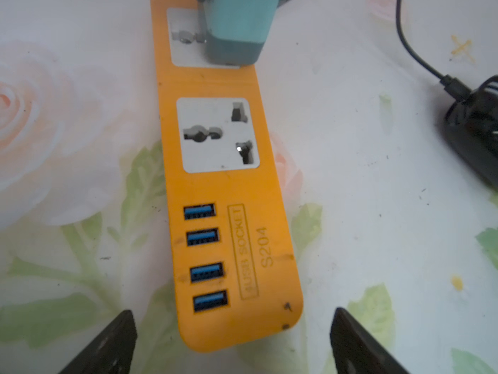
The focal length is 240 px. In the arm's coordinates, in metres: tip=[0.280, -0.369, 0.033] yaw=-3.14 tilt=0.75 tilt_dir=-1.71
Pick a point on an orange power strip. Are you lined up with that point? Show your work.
Orange power strip: pixel (235, 268)
Going straight down, the gripper lands at: (236, 324)
Offset right in the image ≈ -0.002 m
Offset up in the image ≈ 0.020 m
Image right, in the arm's axes = (cos(yaw), sin(yaw)) = (cos(-3.14), sin(-3.14)) = (-1.000, -0.002)
Image up, in the arm's axes = (-sin(yaw), cos(yaw)) = (0.002, -1.000)
Move = offset right * image right + offset up * image up = -0.002 * (-1.000, -0.002) + 0.020 * (0.002, -1.000) = (0.002, -0.020) m
Target = tip + move = (0.280, -0.369) + (0.002, -0.020) = (0.282, -0.389) m
Length of the move = sqrt(0.002^2 + (-0.020)^2) = 0.02010 m
Lined up (within 0.02 m)? 0.02010 >= 0.02, so no
